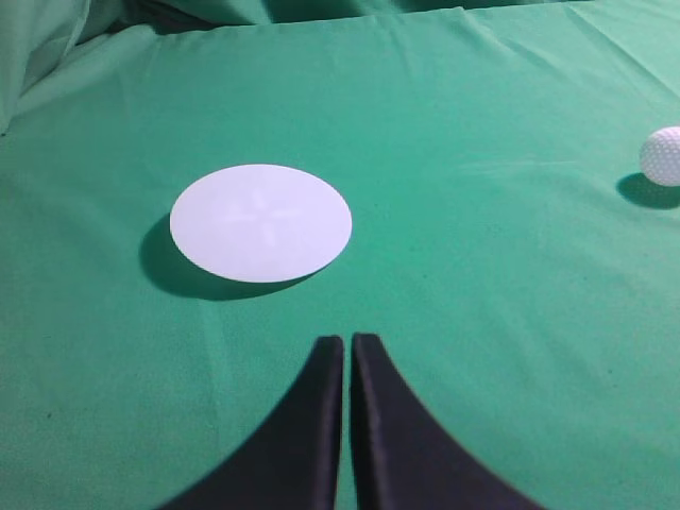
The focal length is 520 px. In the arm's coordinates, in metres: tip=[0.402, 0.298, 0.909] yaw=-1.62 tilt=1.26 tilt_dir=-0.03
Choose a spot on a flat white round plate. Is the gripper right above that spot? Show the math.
Flat white round plate: at (260, 222)
Where the gripper would land: below the picture
Offset right in the picture ≈ -0.060 m
Offset up in the picture ≈ 0.199 m
Picture right, in the arm's axes = (cos(yaw), sin(yaw)) = (cos(-1.62), sin(-1.62)) = (-0.049, -0.999)
Picture up, in the arm's axes = (-sin(yaw), cos(yaw)) = (0.999, -0.049)
Move = offset right × picture right + offset up × picture up = -0.060 × (-0.049, -0.999) + 0.199 × (0.999, -0.049) = (0.202, 0.050) m
Goal = tip + move = (0.402, 0.298) + (0.202, 0.050) = (0.604, 0.348) m
Distance to move = √(0.202² + 0.050²) = 0.208 m
Lined up (within 0.02 m)? 0.208 ≥ 0.02, so no
